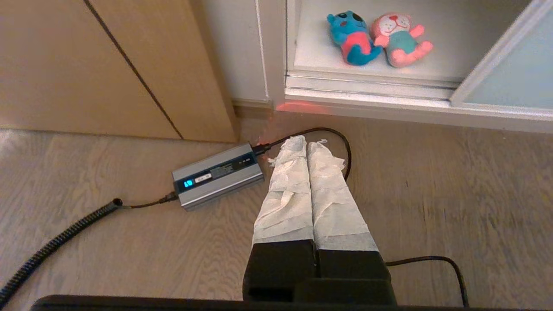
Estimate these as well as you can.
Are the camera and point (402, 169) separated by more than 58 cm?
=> Yes
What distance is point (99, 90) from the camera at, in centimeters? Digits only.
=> 62.1
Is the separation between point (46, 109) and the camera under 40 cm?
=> No
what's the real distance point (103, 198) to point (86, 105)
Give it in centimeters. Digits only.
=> 25.4
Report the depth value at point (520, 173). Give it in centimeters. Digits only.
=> 75.6
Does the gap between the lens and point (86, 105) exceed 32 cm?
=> Yes
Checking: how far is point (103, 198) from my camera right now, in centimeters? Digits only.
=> 76.3
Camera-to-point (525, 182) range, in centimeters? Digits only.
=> 74.5
